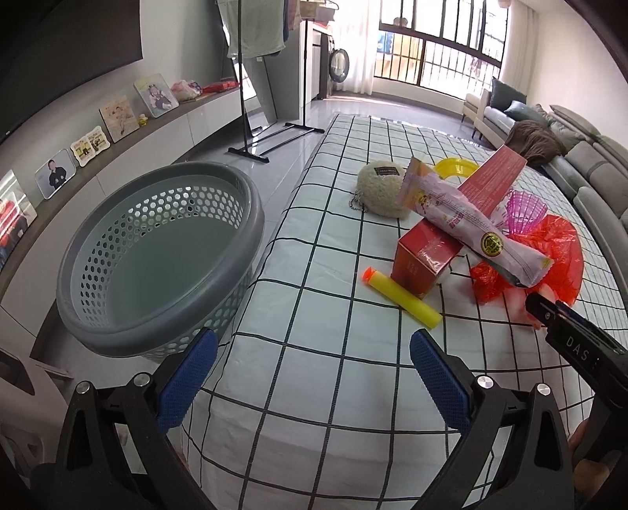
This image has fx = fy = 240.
Is distance camera to the yellow foam dart at (404, 298) smaller than 8 cm? Answer yes or no. -> No
Is distance camera to the grey perforated basket at (157, 251) smaller than 15 cm? Answer yes or no. -> No
Is distance camera to the small red box at (424, 259) smaller than 8 cm? Answer yes or no. -> No
